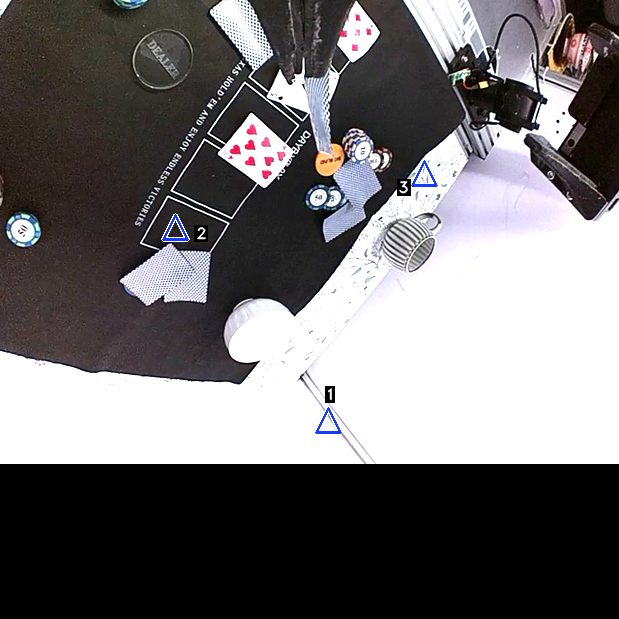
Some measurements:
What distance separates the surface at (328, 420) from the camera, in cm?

74.2

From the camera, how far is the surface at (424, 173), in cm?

60.2

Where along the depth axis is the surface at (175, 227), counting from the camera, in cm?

37.9

